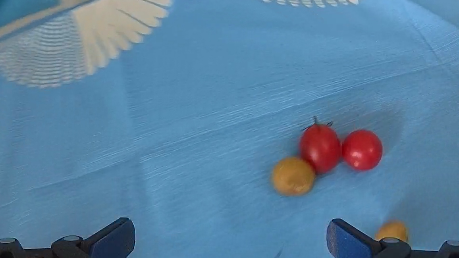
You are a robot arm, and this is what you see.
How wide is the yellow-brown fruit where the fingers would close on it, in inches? 1.2
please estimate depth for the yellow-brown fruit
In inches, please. 7.5
